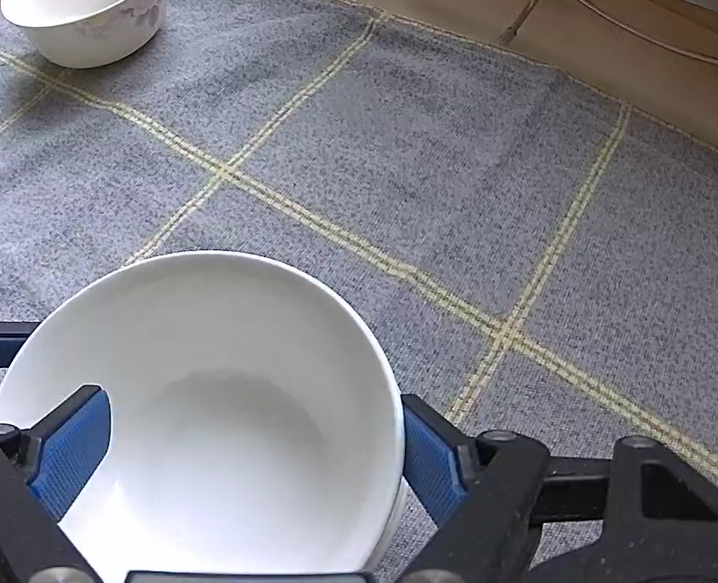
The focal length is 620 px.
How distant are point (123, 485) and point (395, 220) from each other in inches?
6.80

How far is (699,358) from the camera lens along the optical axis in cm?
24.0

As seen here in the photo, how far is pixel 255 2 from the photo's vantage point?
1.185 ft

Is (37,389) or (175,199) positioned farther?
(175,199)

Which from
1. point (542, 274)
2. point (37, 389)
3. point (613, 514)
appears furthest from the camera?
point (542, 274)

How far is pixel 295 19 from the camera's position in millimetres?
348

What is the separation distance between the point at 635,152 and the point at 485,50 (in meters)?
0.103

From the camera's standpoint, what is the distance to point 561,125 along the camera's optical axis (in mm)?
306

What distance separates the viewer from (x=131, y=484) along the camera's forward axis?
0.147 meters

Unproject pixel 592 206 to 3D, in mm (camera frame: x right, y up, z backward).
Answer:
(111, 38, -280)

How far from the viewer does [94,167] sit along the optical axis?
299 mm

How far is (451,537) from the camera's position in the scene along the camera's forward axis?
6.8cm

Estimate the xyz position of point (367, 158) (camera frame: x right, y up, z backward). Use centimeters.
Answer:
(0.5, 6.3, -29.7)

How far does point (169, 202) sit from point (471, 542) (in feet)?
0.835

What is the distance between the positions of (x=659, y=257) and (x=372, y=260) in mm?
132

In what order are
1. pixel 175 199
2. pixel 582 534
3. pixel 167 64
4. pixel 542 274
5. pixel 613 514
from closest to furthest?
pixel 613 514, pixel 582 534, pixel 542 274, pixel 175 199, pixel 167 64

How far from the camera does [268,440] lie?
0.149 metres

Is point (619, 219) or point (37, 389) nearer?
point (37, 389)

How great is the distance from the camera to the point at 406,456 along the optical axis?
0.400 ft

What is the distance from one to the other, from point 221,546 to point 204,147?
0.219m

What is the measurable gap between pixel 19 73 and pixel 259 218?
21.3 centimetres

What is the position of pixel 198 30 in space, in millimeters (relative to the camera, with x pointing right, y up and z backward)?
(-95, 160, -354)

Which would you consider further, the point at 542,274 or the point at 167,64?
the point at 167,64
